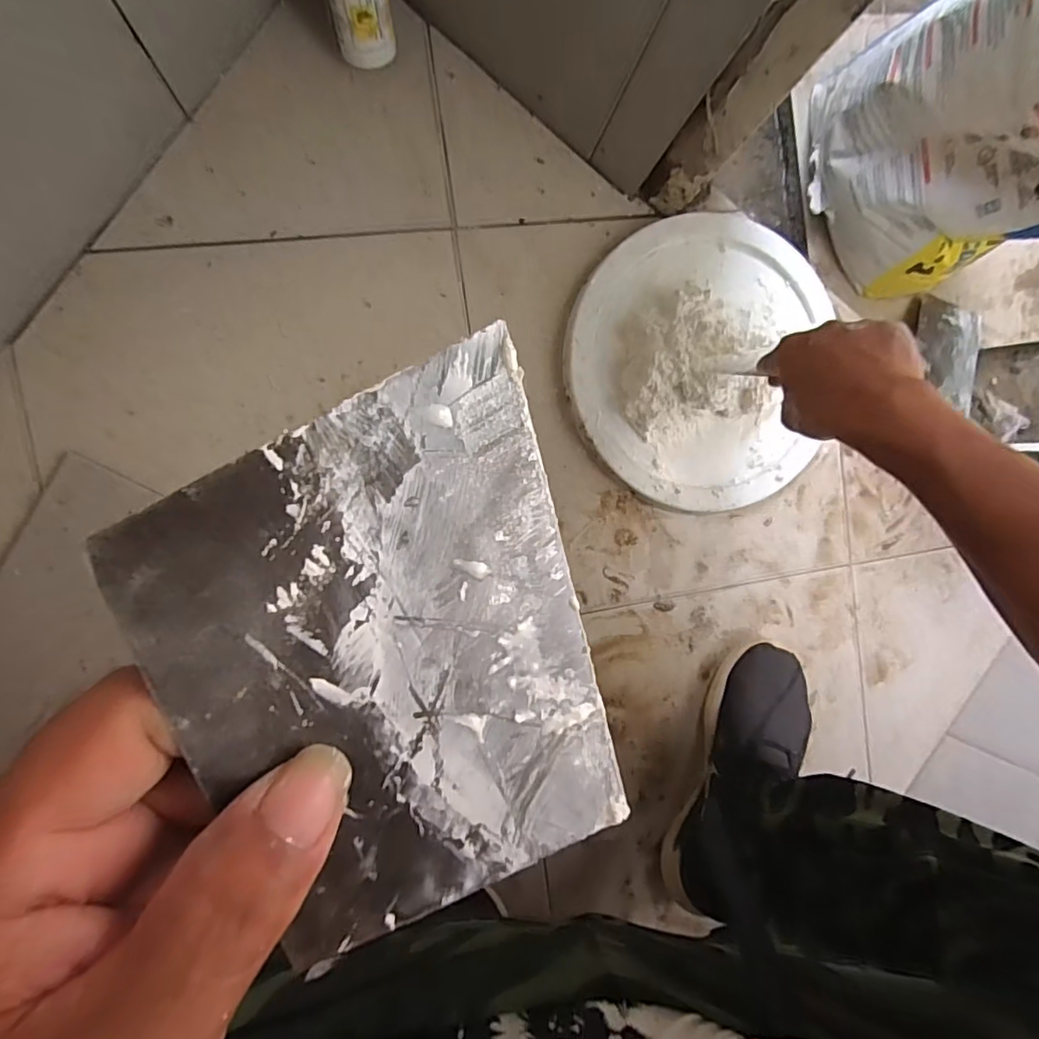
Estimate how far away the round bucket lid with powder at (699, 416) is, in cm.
57.8
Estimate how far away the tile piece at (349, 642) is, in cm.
13.8
